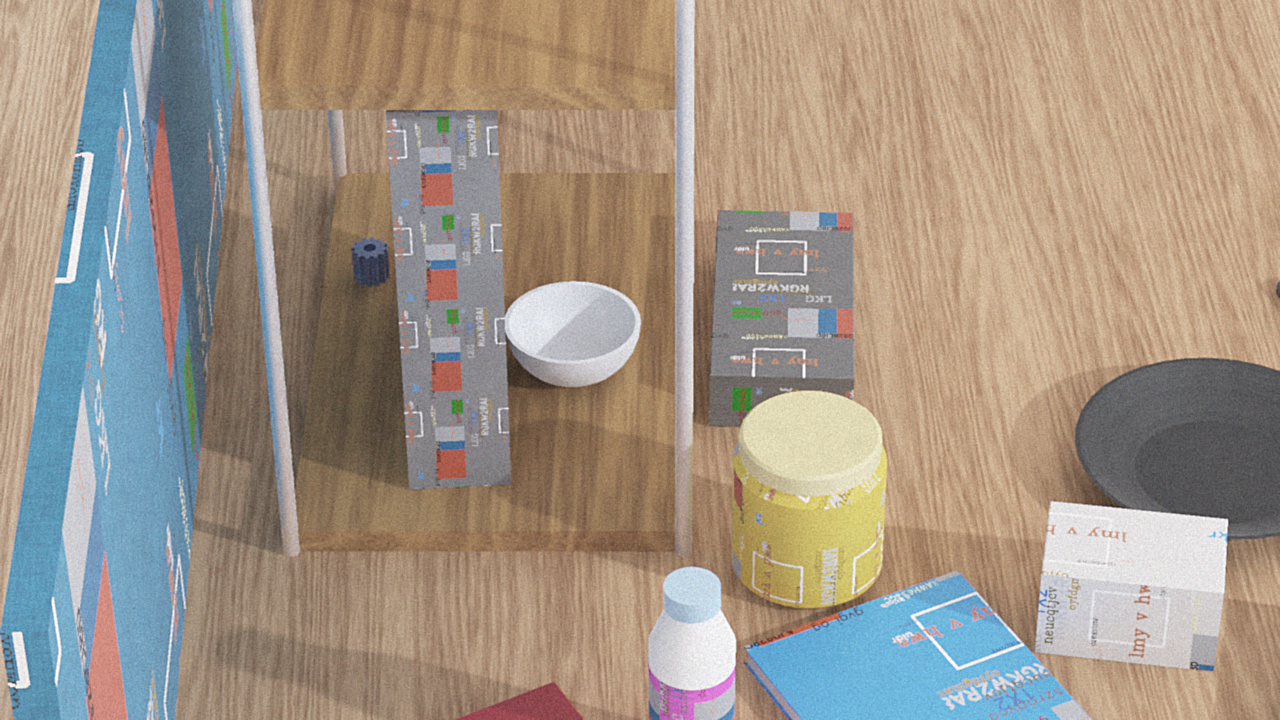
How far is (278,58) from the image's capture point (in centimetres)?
183.5

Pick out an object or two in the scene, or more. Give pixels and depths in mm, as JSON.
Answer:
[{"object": "bottle", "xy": [691, 651], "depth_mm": 1794}, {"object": "gear", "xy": [370, 262], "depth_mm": 2183}]

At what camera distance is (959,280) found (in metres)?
2.222

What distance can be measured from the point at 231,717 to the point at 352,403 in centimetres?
26.5

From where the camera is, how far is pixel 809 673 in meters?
1.909

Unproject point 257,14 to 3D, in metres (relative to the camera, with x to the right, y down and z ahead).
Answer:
(-0.277, -0.251, 2.485)

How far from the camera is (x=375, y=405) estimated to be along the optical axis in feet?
6.878

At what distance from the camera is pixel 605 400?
2099 mm

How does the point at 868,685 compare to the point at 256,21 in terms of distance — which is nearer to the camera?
the point at 868,685

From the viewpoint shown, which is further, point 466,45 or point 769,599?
point 769,599

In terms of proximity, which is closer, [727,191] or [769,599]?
[769,599]

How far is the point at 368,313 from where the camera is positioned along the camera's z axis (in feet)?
7.122

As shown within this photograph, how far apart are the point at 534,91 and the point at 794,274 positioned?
0.386m

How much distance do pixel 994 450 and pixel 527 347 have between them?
295mm

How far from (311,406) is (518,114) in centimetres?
36.5

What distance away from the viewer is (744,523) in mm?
1951

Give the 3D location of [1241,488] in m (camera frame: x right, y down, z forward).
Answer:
(0.359, 0.077, 2.047)

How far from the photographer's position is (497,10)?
187.2 cm
